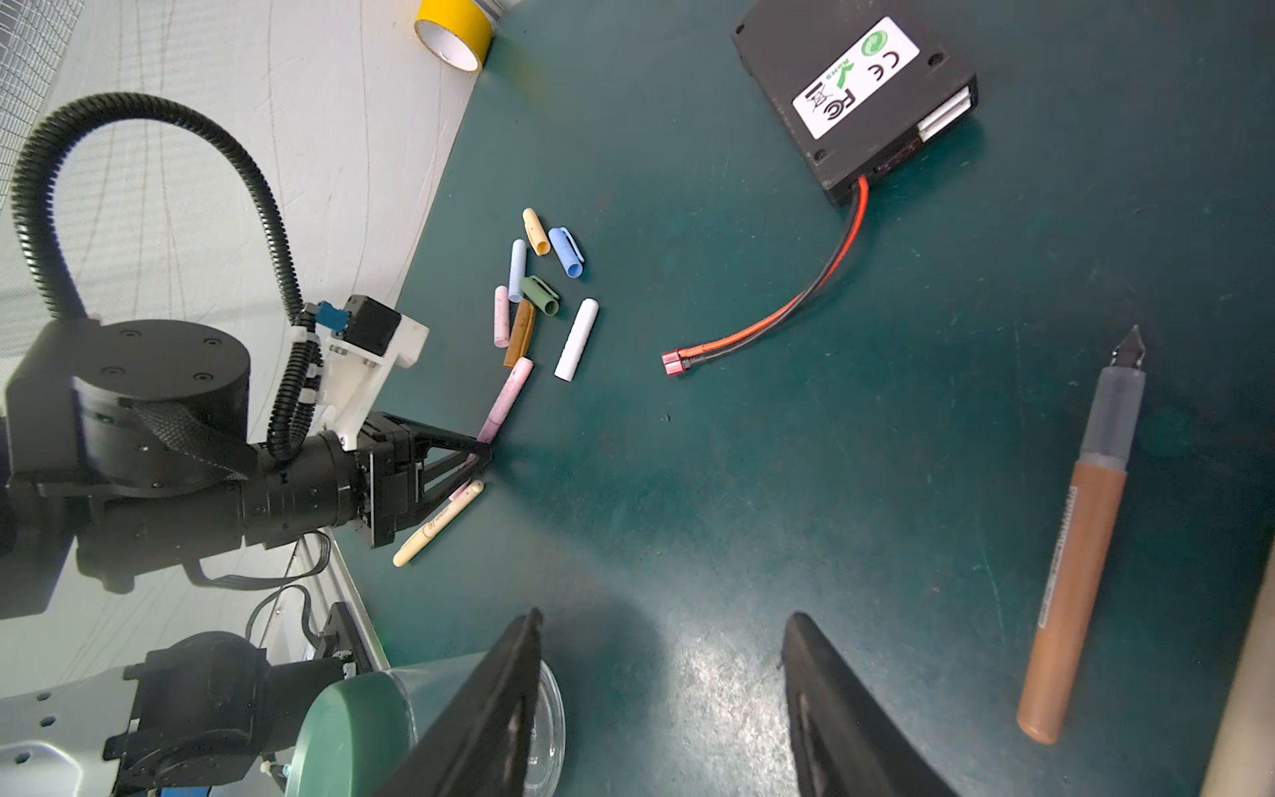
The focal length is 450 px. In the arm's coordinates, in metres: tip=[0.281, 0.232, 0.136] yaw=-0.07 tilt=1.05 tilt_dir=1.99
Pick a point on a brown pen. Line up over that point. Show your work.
Brown pen: pixel (1096, 488)
Going straight down, the gripper lands at: (846, 615)
Error right in the image ≈ 0.086 m
Error up in the image ≈ 0.035 m
Image right, in the arm's axes = (cos(yaw), sin(yaw)) = (cos(-0.07), sin(-0.07)) = (0.998, -0.070)
Image up, in the arm's axes = (-sin(yaw), cos(yaw)) = (0.070, 0.998)
Move = error right × image right + error up × image up = 0.086 × (0.998, -0.070) + 0.035 × (0.070, 0.998) = (0.088, 0.029) m
Goal = tip + move = (0.281, 0.232) + (0.088, 0.029) = (0.369, 0.261) m
Distance to move = √(0.088² + 0.029²) = 0.093 m
Lined up before moving (within 0.02 m)? 0.093 ≥ 0.02, so no
